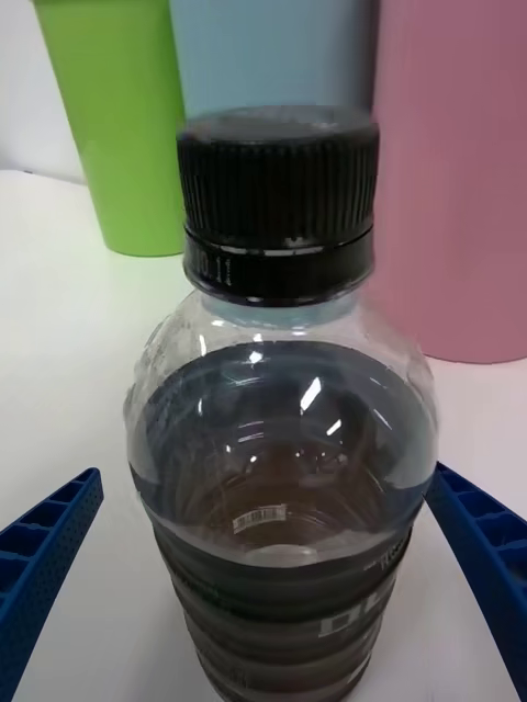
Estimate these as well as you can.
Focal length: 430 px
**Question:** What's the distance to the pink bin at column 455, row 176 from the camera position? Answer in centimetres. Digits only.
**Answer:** 22.8

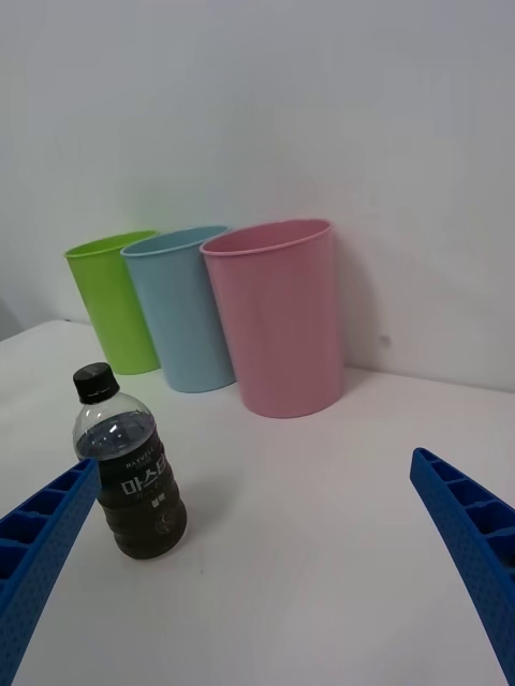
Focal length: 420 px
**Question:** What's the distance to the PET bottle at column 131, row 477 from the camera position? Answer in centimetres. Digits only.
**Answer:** 34.2

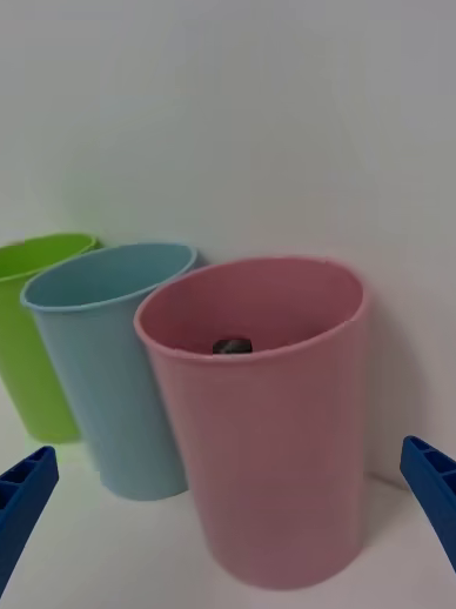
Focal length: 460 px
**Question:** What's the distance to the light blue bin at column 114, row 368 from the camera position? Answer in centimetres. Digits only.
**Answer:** 38.3

